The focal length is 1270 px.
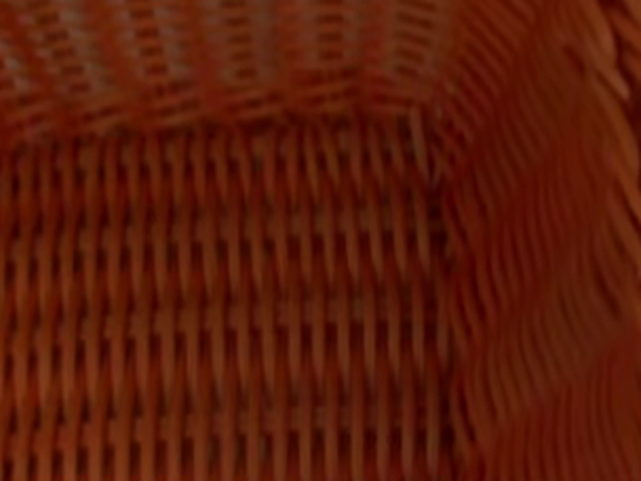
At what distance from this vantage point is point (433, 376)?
11.17 inches

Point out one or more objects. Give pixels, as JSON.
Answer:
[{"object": "orange basket", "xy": [159, 309]}]

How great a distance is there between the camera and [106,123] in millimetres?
321

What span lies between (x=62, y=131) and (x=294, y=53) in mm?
65

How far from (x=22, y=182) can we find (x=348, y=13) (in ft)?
0.313

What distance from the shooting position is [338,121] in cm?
31.6

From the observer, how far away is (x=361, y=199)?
30.7cm

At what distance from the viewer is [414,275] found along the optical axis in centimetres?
29.5

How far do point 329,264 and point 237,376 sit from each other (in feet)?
0.111

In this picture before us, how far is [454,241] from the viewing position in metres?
0.291

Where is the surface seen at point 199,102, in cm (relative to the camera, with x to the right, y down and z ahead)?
(-3.0, -3.4, 31.5)

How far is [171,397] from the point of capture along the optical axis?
29.2 cm

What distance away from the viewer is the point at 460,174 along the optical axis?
293 mm

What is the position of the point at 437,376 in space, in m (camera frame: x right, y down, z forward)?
(0.026, 0.030, 0.284)
